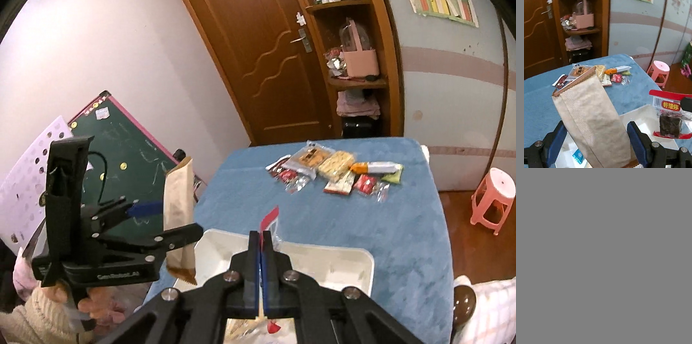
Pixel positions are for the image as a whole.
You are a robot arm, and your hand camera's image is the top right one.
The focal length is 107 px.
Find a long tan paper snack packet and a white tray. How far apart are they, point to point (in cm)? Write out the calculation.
Long tan paper snack packet: at (591, 122), depth ≈ 9.7 cm
White tray: at (641, 115), depth ≈ 33.1 cm
Difference across the image ≈ 16.3 cm
Depth difference = 33.1 − 9.7 = 23.4 cm
Distance = √(difference across the image² + depth difference²) = √(16.3² + 23.4²) = 28.5 cm
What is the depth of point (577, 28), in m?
0.863
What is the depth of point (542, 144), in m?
0.069
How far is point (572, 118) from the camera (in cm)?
9.9
